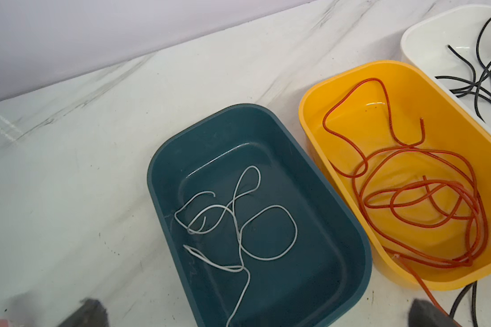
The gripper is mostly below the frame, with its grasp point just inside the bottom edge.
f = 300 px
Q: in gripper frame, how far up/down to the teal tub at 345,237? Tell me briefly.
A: Move the gripper 13 cm down.
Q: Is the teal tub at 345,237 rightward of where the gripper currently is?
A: yes
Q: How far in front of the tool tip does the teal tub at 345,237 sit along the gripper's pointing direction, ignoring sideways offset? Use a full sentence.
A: The teal tub at 345,237 lies ahead of the gripper tips, along the gripper axis, by 17 cm.
